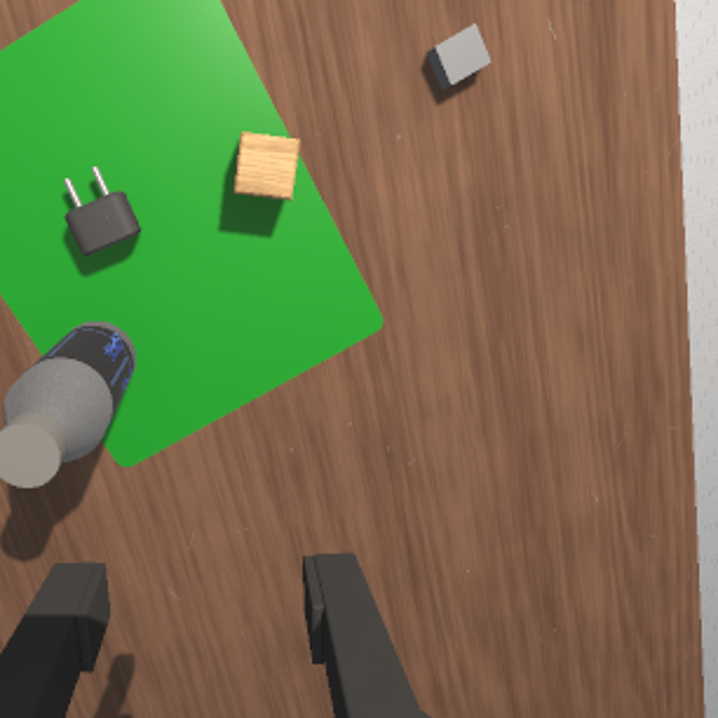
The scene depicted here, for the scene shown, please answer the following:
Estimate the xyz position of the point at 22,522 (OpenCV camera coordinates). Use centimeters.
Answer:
(-25.3, 12.3, 37.9)

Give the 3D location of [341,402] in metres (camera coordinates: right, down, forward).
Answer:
(-0.019, 0.032, 0.416)

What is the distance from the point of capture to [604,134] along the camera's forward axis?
409 mm

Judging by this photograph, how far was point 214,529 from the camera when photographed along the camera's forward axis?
41.9 cm

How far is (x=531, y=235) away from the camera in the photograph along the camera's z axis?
416mm

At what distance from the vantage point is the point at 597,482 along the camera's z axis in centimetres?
48.7

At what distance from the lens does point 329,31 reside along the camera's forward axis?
345 millimetres

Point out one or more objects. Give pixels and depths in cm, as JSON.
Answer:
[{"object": "plug", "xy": [102, 219], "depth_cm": 31.6}, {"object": "cube", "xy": [266, 165], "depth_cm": 32.3}, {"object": "block", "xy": [458, 57], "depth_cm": 35.5}, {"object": "bottle", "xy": [62, 404], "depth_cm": 24.1}]

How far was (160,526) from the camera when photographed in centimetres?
40.8

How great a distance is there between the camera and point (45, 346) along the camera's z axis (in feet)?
1.15

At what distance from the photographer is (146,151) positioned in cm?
33.4
